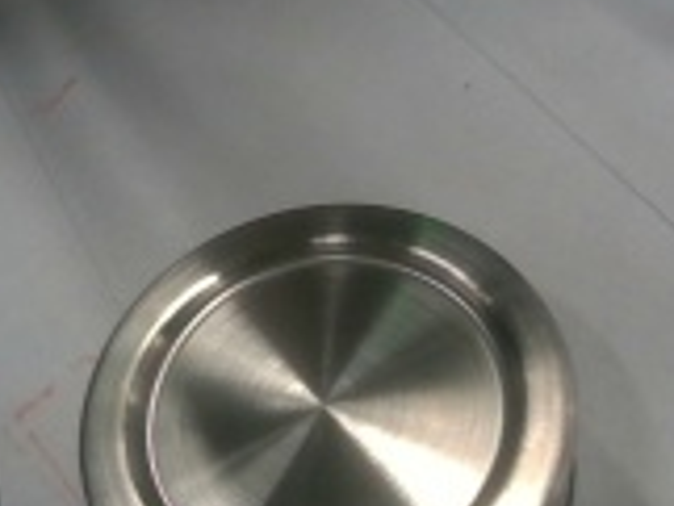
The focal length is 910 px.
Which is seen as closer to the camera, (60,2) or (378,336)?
(378,336)

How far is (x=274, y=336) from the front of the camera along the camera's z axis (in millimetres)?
137

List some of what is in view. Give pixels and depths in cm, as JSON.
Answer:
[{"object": "lid", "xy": [332, 437], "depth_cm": 12.6}]

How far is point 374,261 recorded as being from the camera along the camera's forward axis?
0.467 ft

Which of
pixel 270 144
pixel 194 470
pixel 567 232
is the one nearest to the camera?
pixel 194 470

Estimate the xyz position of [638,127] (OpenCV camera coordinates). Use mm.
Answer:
(59, -24, 178)

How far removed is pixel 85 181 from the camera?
18.9 centimetres

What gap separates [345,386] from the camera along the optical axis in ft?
0.428

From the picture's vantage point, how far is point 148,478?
0.125 metres

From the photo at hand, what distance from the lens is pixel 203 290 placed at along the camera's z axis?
143 mm

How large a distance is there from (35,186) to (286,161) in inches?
2.09

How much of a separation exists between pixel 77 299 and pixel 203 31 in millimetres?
76

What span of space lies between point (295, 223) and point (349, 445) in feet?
0.131

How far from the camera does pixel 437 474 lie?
12.0 centimetres

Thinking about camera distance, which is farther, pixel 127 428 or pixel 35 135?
pixel 35 135

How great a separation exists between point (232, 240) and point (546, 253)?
5.6 centimetres

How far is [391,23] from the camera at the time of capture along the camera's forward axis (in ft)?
0.680

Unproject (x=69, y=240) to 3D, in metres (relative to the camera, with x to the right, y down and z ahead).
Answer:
(-0.053, -0.002, 0.180)
